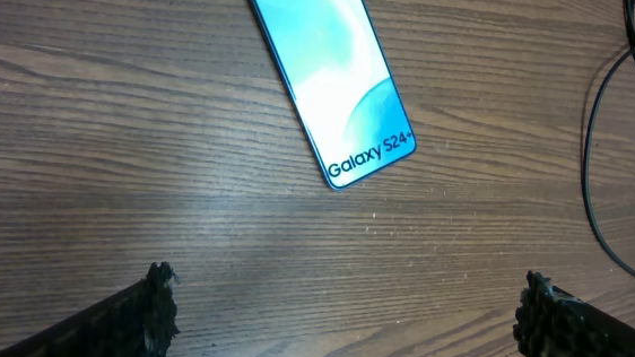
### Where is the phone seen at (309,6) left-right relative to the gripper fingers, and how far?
My estimate is 0.027 meters left.

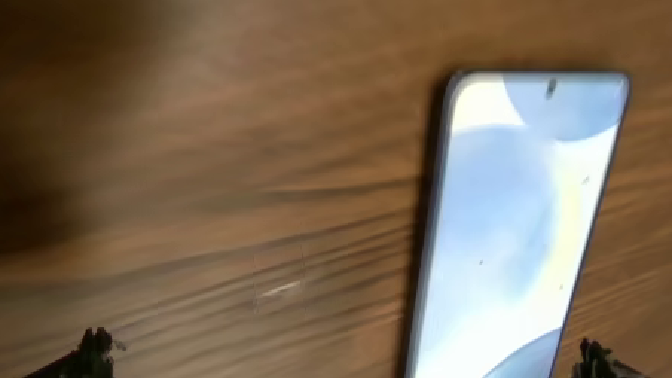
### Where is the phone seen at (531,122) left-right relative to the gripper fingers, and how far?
My estimate is 0.056 meters right.

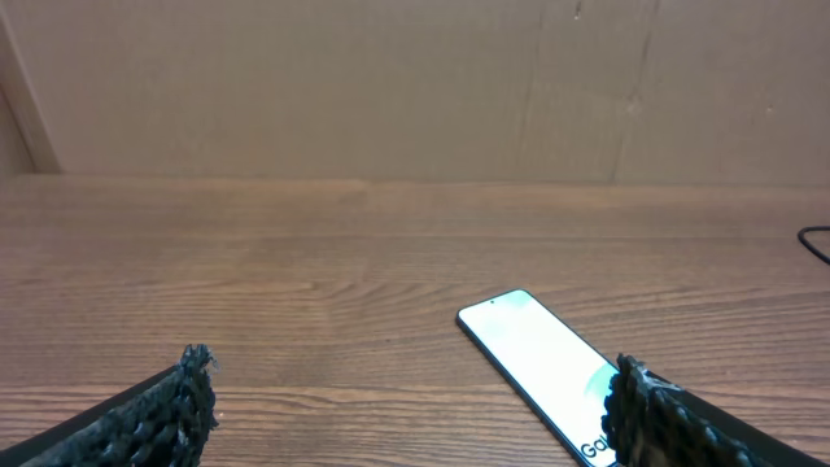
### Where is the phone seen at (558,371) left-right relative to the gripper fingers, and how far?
My estimate is 0.103 meters right.

